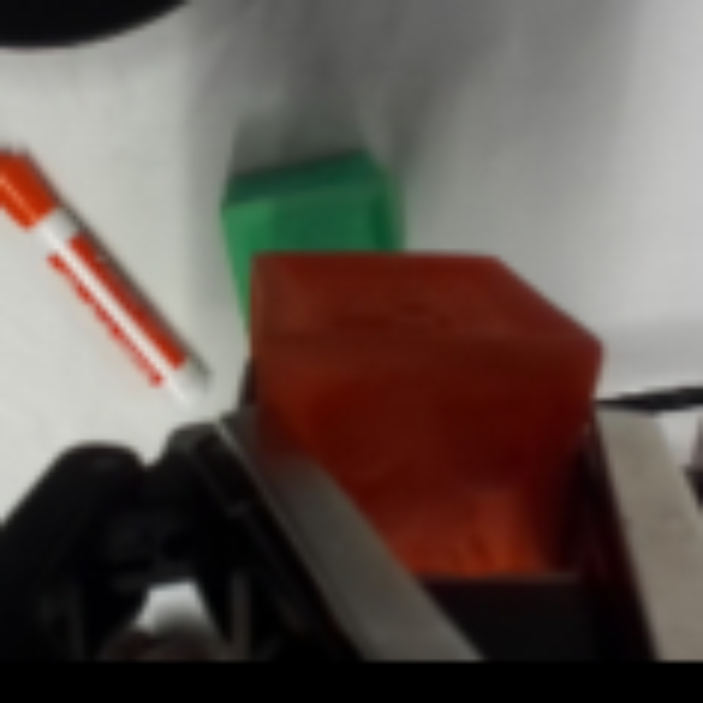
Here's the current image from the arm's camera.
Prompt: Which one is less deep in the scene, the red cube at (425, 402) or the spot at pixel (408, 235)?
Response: red cube at (425, 402)

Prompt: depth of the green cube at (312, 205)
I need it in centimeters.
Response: 22.0

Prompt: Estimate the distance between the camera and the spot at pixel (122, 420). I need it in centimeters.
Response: 29.5

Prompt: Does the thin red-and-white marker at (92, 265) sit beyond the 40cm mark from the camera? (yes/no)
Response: No.

